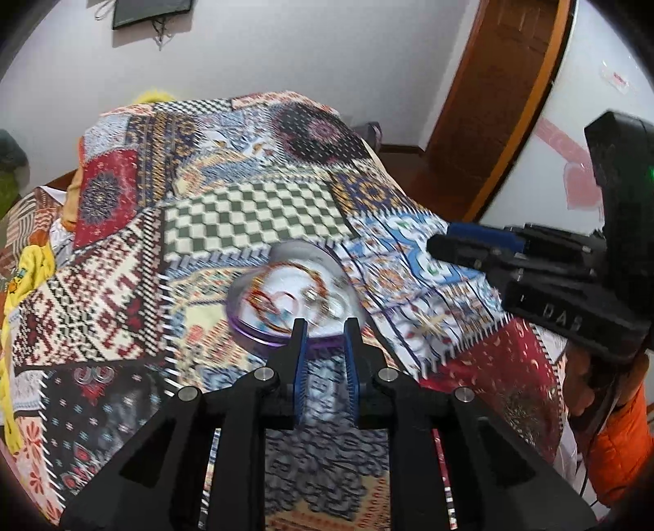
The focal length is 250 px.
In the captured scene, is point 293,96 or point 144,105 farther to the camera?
point 293,96

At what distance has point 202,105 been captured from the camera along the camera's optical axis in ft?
1.841

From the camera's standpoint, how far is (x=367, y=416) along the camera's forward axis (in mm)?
65

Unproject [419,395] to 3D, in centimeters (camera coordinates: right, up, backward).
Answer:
(2.9, -4.1, -6.7)

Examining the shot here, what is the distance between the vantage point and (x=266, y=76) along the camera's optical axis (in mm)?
1067

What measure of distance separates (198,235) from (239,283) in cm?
9.4

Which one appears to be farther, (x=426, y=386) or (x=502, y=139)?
(x=502, y=139)

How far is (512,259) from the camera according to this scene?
4.09 inches

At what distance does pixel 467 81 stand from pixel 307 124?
168.5cm

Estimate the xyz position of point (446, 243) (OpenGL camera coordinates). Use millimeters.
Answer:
(74, 12, -144)

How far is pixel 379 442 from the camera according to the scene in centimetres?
13.0

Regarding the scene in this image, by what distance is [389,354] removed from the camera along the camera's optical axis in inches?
7.38

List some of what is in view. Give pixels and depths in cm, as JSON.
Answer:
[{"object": "patchwork bedspread", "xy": [252, 211], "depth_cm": 26.3}]

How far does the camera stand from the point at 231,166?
0.397 m

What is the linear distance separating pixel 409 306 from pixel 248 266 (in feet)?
0.515

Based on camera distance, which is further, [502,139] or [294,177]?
[502,139]

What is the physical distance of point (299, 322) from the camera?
0.377ft

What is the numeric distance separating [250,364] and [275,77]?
1.461 meters
